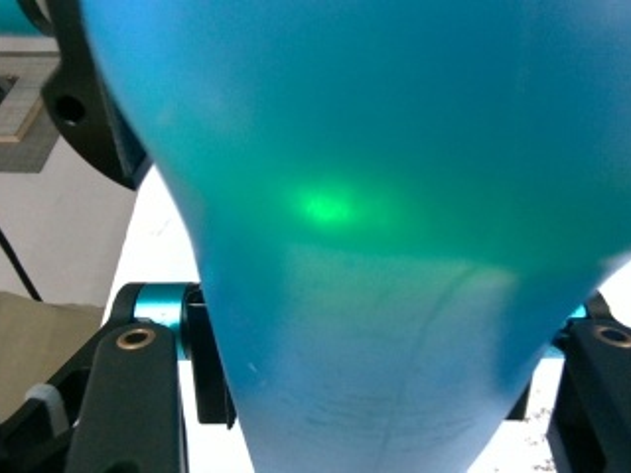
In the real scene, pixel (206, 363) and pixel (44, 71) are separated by 69 in, point to point.
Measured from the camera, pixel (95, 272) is 40 in away.
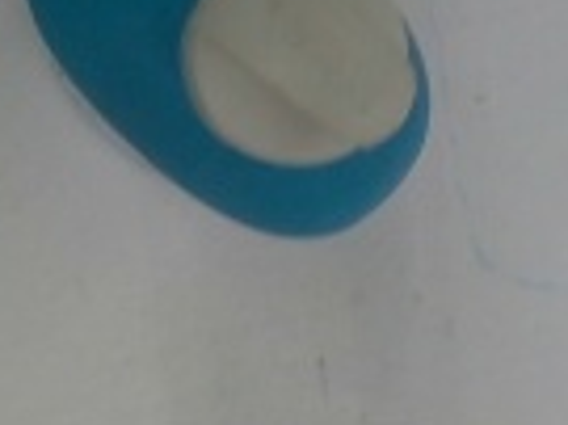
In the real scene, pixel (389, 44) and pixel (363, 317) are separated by 9 in, point to point.
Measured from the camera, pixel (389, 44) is 5 in away.
